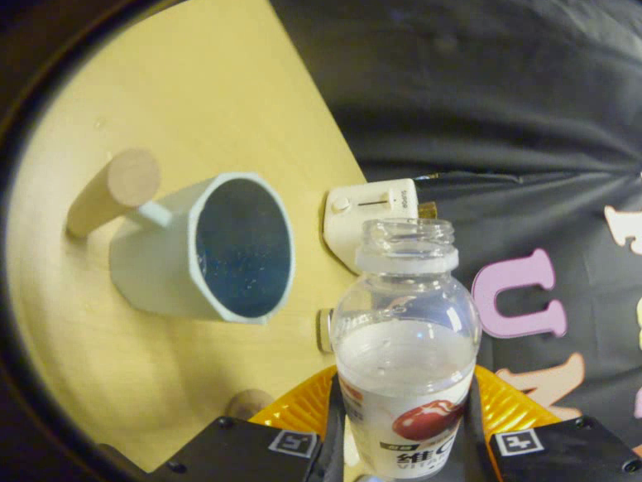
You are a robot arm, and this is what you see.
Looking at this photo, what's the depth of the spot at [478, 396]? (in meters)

0.081

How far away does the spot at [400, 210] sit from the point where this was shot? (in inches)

17.2

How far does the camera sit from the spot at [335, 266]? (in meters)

0.486

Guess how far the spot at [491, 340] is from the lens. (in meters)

0.629

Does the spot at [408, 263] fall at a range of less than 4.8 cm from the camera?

No.

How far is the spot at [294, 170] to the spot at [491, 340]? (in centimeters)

73.5

